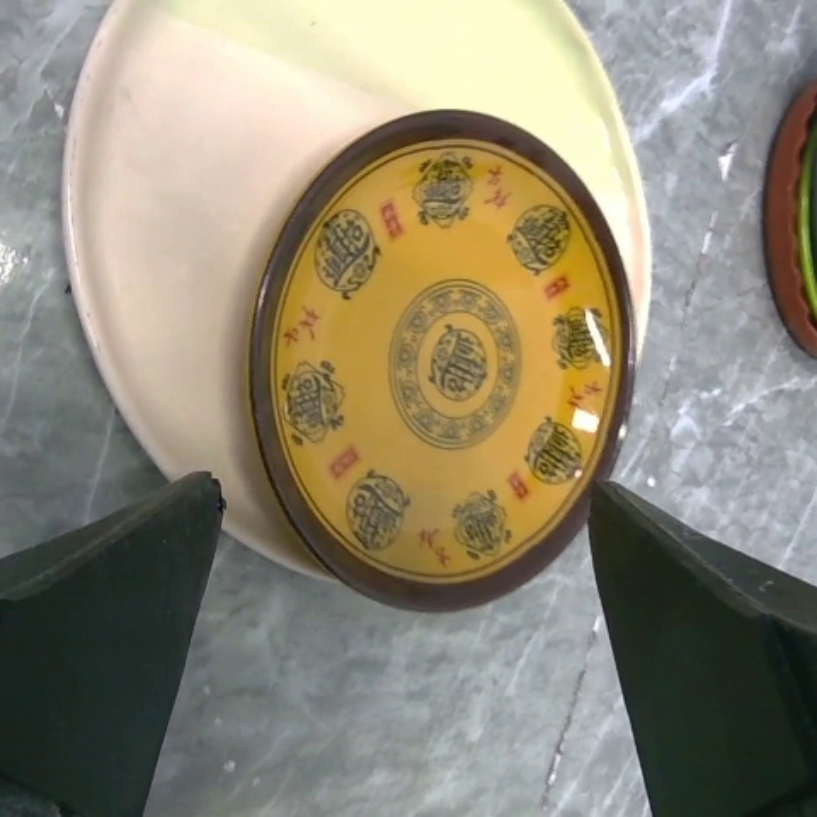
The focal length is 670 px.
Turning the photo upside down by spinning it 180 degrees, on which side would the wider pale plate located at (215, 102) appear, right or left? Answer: Right
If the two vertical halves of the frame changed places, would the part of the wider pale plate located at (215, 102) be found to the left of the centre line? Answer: No
